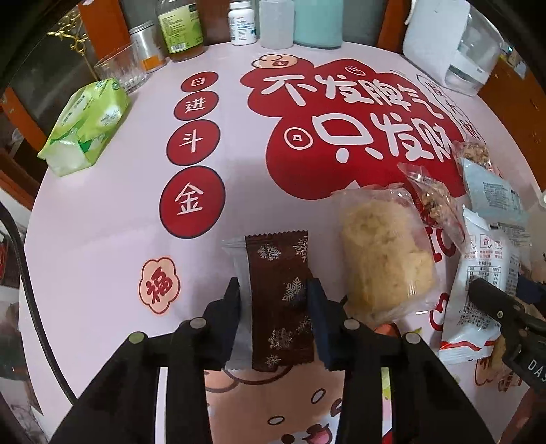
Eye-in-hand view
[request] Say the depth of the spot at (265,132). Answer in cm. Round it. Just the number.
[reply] 18
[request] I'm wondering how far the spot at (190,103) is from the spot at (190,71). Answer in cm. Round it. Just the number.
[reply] 11
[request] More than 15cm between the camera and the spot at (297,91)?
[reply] yes
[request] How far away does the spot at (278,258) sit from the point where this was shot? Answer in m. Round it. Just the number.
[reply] 0.12
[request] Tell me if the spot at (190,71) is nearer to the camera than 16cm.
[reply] no
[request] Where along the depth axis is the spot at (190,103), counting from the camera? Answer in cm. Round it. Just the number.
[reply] 20
